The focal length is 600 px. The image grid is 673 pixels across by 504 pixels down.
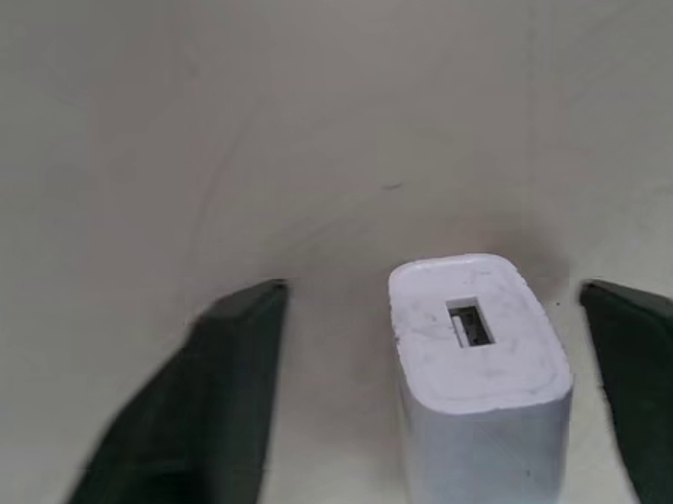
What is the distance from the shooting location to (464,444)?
0.266 ft

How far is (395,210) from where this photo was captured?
0.324 feet

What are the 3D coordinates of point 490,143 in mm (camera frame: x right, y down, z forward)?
(25, -17, 94)

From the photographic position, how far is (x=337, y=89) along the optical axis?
0.088 metres

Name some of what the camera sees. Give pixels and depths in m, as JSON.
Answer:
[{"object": "white charger", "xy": [478, 420], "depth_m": 0.079}]

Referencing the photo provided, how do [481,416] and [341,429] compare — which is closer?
[481,416]

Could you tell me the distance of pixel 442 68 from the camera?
8.8 cm

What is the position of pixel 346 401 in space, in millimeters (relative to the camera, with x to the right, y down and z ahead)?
(2, 29, 113)

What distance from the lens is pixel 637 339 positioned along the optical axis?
0.082 meters

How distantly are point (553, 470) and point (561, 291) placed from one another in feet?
0.116

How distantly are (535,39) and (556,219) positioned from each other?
0.102ft

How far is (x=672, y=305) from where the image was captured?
0.269 ft

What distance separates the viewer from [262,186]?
0.095 m

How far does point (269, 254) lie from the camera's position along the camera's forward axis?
10.0 cm

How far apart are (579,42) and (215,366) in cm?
7.1

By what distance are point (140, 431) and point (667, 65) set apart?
9.2 centimetres
